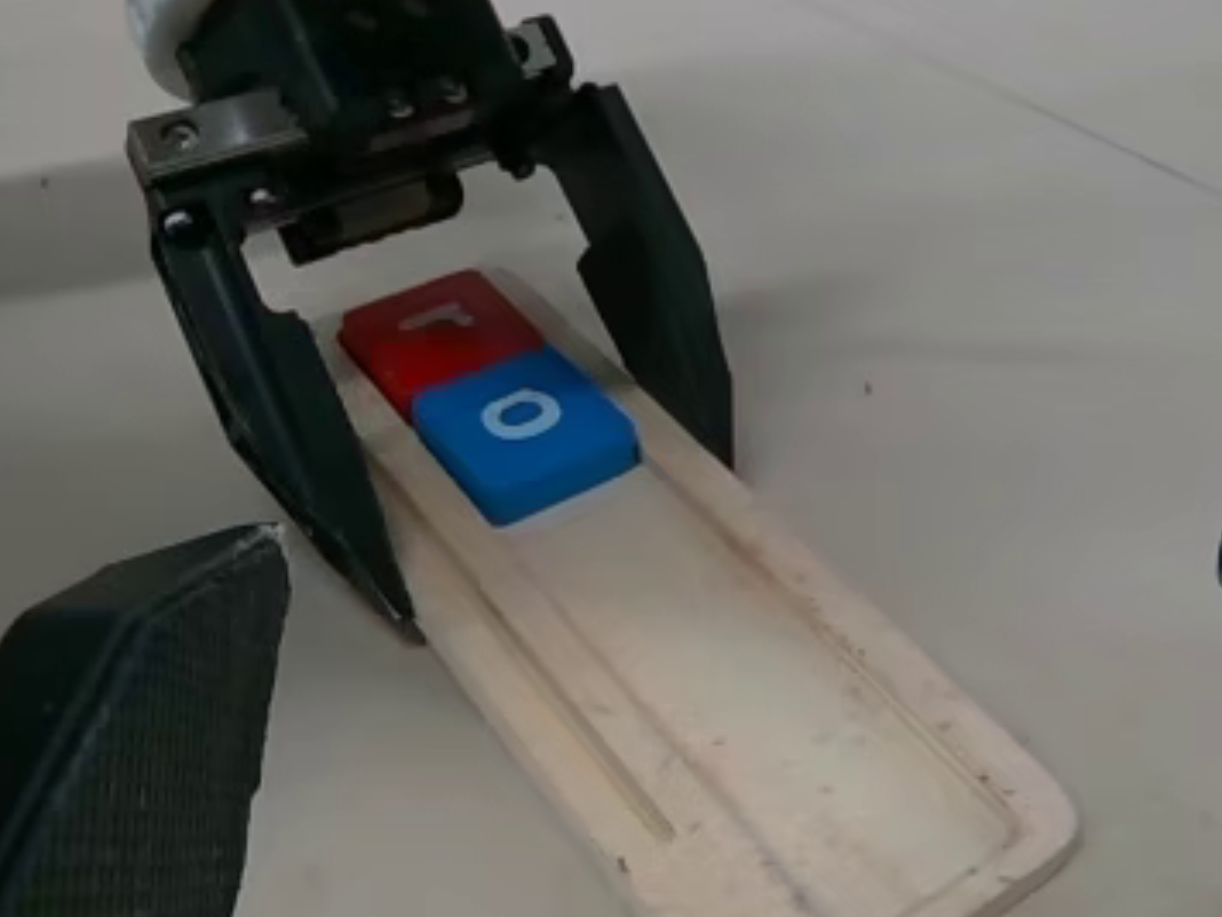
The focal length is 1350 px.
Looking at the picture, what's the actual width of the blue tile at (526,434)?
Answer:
3.4 cm
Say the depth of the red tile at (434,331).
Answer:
Close to 27.7 cm.
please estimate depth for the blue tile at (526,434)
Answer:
Depth: 25.0 cm.
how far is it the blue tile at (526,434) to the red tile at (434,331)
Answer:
4.0 cm or so.
